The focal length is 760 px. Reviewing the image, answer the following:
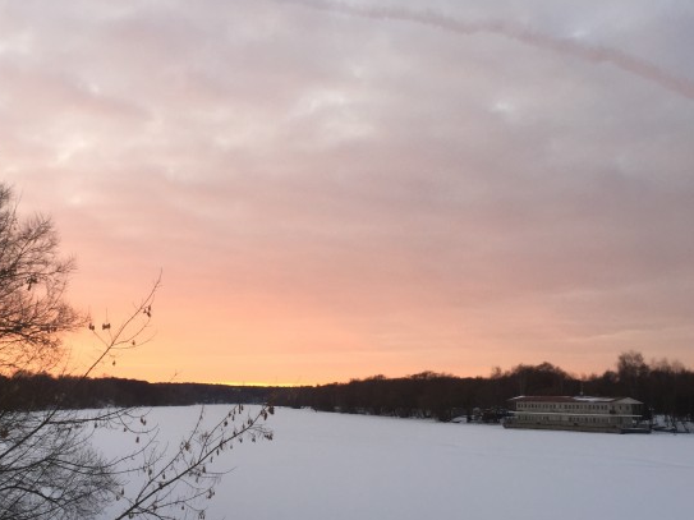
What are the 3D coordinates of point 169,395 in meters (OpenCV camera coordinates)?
(-1.11, 0.84, 4.66)

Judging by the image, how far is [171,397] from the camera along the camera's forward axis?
4.75 meters

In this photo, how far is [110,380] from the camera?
164 inches

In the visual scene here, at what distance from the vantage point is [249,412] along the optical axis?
10.5 feet

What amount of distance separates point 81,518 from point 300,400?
13.5m

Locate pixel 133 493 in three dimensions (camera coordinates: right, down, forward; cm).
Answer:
(-674, 736, 2346)

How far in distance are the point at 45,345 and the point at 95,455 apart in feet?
16.4

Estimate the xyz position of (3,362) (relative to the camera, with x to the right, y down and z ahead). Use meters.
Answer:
(-5.41, 1.61, 11.55)

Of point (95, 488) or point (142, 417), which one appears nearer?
point (142, 417)

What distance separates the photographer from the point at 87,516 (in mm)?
15269

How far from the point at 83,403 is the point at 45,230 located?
978 cm

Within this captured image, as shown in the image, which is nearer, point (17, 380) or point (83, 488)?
point (17, 380)

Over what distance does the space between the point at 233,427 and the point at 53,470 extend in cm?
955

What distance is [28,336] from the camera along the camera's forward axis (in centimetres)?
1224

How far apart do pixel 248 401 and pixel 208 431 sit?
317mm

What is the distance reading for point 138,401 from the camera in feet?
17.0

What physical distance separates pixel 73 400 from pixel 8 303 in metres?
7.92

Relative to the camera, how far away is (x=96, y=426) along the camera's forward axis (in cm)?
400

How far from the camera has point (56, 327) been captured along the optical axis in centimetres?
1265

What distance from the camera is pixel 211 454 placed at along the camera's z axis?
3.08 metres
